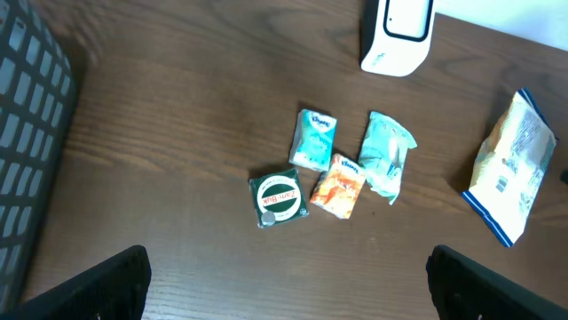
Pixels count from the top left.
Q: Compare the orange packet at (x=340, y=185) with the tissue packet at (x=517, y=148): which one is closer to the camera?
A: the orange packet
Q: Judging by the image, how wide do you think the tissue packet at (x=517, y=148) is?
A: about 0.113 meters
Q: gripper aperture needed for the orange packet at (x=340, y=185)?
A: about 0.055 meters
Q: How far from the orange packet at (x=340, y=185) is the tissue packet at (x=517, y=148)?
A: about 0.296 meters
